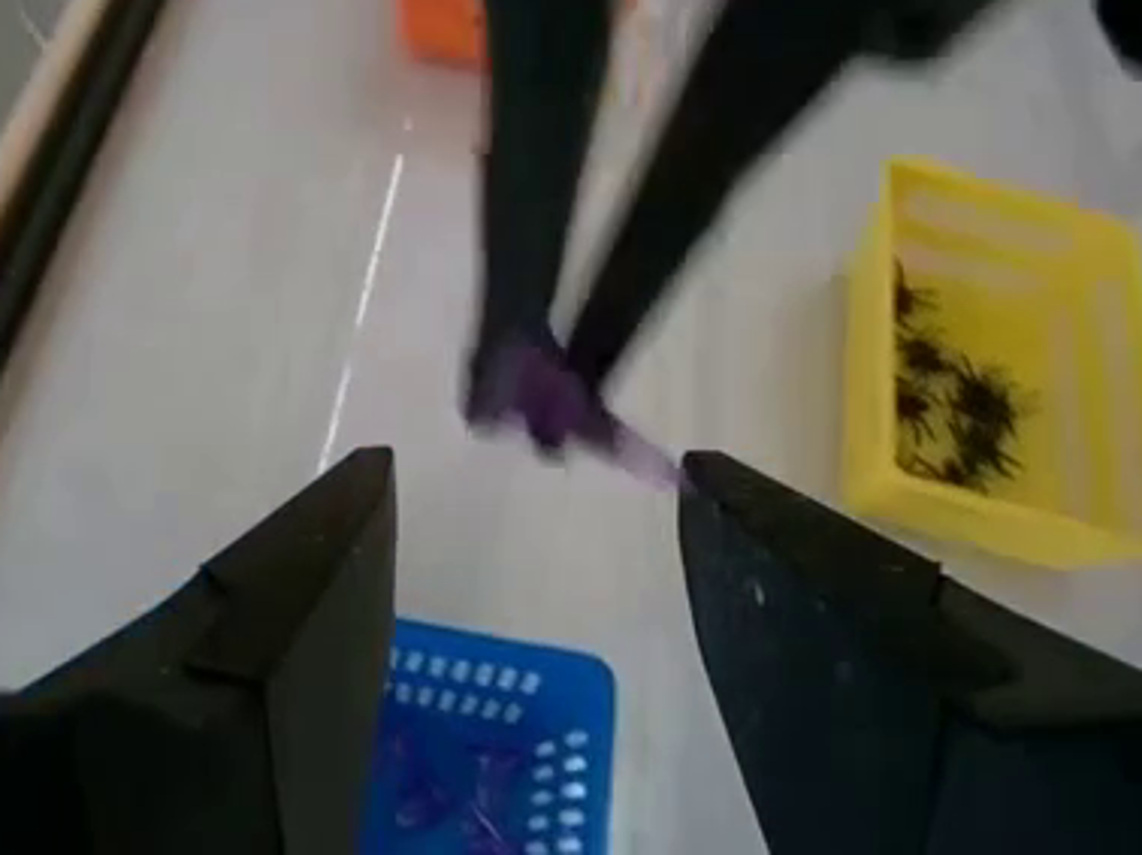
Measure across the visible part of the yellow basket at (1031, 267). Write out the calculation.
True size ≈ 15.1 cm
Opposite edges: (1021, 191), (1021, 557)
Size in pixels = 557 - 191 = 366 px
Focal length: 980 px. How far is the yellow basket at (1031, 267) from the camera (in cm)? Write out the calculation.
Distance = focal length * true size / size in pixels = 980 * 15.1 / 366 = 40.4 cm
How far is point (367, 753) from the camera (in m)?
0.089
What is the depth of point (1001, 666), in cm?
6.1
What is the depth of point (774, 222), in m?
0.453
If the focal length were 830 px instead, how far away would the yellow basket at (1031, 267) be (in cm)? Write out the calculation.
Distance = focal length * true size / size in pixels = 830 * 15.1 / 366 = 34.2 cm
